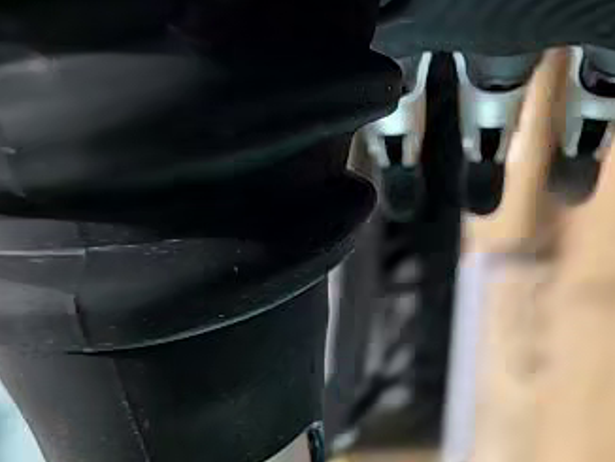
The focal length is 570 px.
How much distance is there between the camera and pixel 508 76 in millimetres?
132

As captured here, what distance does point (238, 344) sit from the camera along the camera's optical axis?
70mm

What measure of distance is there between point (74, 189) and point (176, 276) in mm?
12

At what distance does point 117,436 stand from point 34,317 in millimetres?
19

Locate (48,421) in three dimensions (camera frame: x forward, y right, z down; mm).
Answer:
(70, -30, 22)

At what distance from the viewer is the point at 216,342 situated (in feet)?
0.224

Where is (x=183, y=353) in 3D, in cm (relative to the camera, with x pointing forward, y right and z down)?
(6.7, -1.4, 1.4)

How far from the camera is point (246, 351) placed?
0.071 metres

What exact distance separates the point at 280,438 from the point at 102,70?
5.2 cm

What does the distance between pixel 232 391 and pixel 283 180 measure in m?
0.027

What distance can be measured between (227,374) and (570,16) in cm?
7.0

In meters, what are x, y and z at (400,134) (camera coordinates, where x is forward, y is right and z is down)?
(0.153, 0.025, -0.026)

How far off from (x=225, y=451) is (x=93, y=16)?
0.052 metres

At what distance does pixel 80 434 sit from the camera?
0.229 feet

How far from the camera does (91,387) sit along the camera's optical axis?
2.65 inches

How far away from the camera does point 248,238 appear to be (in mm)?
63

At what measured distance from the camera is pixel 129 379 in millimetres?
67

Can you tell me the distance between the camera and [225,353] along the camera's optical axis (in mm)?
70
